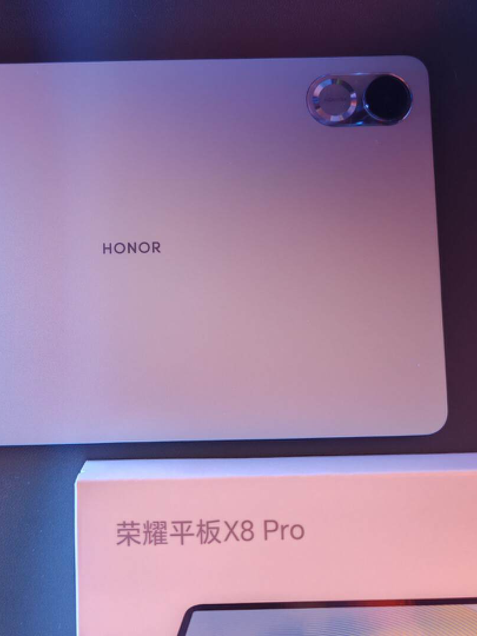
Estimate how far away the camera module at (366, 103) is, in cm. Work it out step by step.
Opposite edges: (306, 101), (413, 99)
Physical size ≈ 4.7 cm
Size in the image = √((413 − 306)² + (101 − 99)²) = 107 px
Focal length ≈ 660 px
Distance = focal length × physical size ÷ size in the image = 660 × 4.7 ÷ 107 = 29.0 cm
